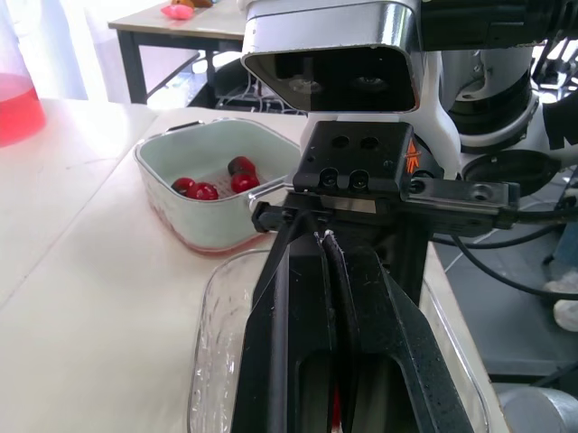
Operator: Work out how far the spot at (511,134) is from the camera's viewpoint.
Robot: The spot at (511,134) sits about 0.253 meters away.
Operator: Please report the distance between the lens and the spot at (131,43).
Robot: About 1.062 meters from the camera.
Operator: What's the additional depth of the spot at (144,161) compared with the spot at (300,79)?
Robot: Around 0.235 meters, I think.
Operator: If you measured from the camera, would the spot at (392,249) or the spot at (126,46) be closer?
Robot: Pretty sure it's the spot at (392,249).
